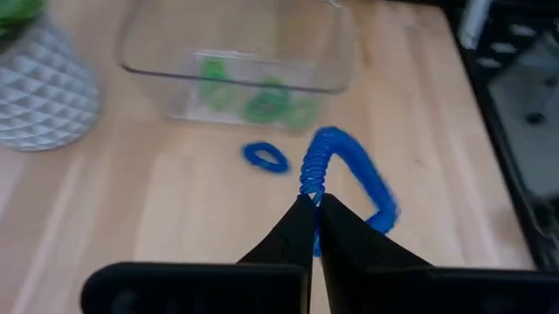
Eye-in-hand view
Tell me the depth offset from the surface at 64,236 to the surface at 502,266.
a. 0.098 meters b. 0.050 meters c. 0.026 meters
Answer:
b. 0.050 meters
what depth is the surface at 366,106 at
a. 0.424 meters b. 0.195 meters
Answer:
a. 0.424 meters
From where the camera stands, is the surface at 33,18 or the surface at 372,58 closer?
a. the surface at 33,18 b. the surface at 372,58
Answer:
a. the surface at 33,18
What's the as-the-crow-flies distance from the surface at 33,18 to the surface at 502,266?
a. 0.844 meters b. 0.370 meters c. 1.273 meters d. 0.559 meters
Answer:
d. 0.559 meters
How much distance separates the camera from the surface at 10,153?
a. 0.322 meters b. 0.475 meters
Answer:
a. 0.322 meters
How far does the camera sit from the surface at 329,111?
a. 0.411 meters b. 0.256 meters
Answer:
a. 0.411 meters
